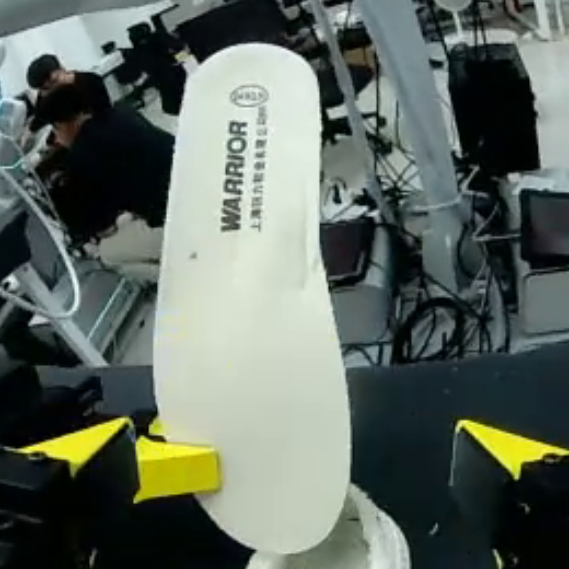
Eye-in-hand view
The picture puts the insole seen at (246, 353) at a depth of 0.194 metres.
A gripper closing on the insole seen at (246, 353) needs an opening of about 0.076 metres.
